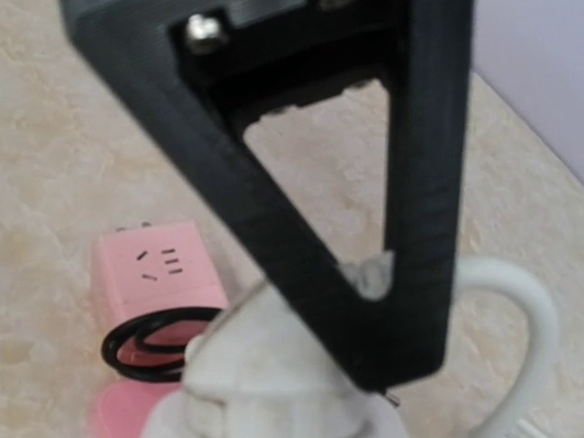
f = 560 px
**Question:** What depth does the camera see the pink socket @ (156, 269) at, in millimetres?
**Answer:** About 284 mm.

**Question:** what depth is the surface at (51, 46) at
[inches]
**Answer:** The surface at (51, 46) sits about 17.4 in away.

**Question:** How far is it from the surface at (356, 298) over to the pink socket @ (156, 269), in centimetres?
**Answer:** approx 21.2 cm

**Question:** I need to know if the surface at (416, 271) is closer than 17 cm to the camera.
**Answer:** yes

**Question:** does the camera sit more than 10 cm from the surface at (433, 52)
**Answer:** no

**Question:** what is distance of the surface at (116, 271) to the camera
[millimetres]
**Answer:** Its depth is about 276 mm.

